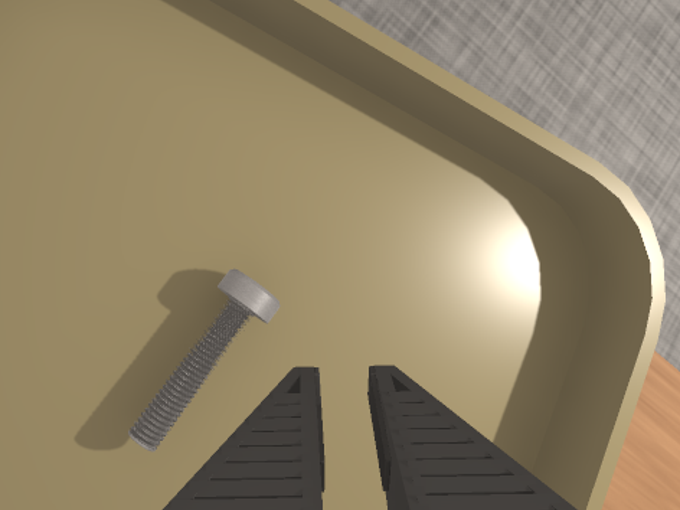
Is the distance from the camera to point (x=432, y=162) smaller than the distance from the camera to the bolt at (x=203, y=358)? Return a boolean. False
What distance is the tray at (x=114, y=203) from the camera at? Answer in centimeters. 21.3 centimeters
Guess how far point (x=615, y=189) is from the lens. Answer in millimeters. 244 millimeters
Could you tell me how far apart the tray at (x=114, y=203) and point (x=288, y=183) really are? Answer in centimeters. 6.6 centimeters
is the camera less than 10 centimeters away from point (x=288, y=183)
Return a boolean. False
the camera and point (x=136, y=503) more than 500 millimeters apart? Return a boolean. False
